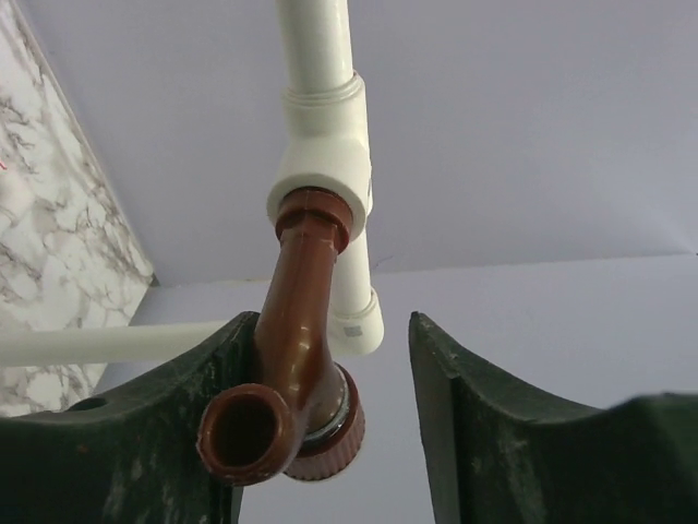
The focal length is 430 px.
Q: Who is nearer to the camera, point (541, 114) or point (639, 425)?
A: point (639, 425)
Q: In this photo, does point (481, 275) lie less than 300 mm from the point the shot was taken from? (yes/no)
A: no
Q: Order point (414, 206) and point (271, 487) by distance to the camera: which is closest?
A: point (271, 487)
